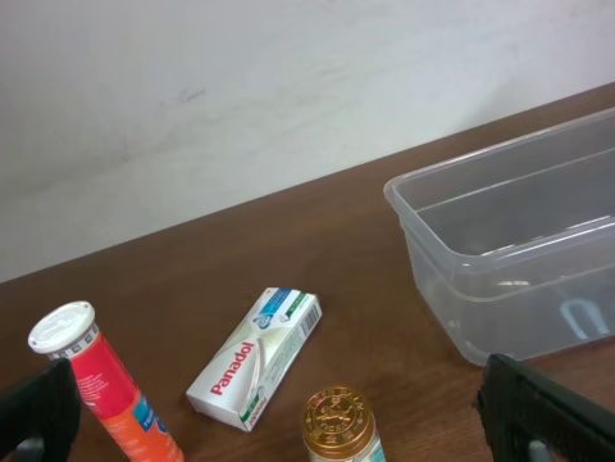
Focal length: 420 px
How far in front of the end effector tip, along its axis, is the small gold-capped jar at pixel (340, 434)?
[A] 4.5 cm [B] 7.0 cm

B

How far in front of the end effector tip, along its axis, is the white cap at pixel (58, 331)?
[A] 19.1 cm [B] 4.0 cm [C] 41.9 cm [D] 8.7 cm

D

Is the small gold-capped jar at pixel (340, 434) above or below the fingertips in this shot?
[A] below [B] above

A

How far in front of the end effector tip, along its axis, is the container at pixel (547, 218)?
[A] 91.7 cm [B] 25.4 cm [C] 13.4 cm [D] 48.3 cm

B

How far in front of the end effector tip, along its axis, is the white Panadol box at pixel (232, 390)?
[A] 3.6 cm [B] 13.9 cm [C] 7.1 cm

B

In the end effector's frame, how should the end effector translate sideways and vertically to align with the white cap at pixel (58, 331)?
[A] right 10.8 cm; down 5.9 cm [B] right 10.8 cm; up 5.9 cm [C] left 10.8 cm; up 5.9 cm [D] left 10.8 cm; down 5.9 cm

D

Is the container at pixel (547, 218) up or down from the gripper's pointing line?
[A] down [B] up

A

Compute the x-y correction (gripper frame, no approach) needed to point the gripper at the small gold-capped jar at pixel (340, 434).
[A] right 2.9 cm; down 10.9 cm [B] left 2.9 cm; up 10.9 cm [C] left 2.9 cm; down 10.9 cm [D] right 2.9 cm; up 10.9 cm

A

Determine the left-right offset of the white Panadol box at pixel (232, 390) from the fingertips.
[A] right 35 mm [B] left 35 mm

B

